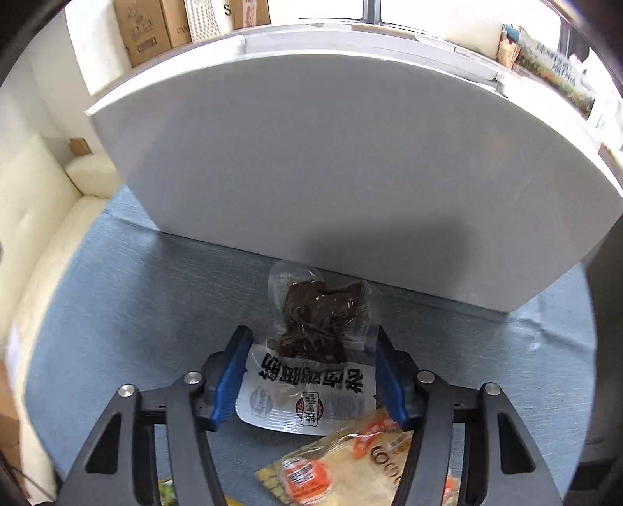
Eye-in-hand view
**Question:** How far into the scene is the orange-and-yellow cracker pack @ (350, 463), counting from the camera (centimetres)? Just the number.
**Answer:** 7.6

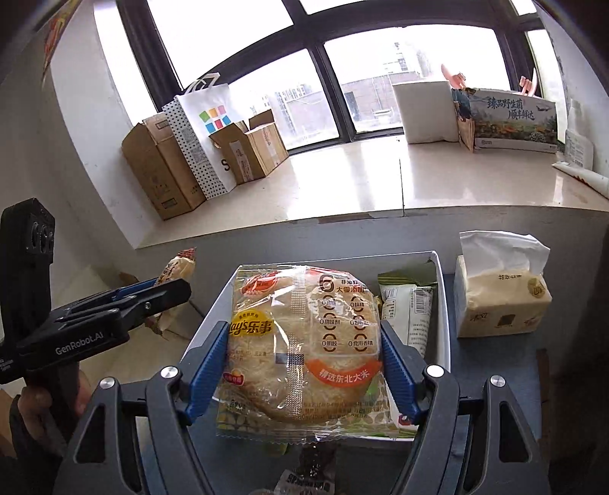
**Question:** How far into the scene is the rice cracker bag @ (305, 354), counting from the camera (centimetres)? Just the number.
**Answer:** 9.6

